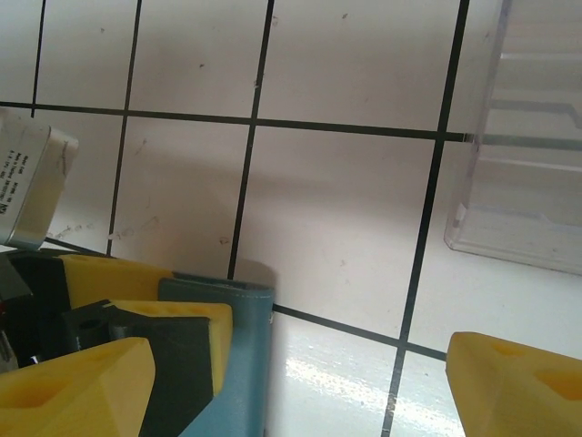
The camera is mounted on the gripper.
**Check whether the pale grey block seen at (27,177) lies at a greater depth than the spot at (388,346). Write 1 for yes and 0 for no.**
0

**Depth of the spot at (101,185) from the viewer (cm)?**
Looks like 25 centimetres.

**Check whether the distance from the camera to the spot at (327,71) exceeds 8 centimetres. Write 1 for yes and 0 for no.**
1

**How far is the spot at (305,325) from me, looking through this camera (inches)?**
Maybe 8 inches.

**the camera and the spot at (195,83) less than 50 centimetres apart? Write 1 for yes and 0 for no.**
1

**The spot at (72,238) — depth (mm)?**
Looks like 263 millimetres.

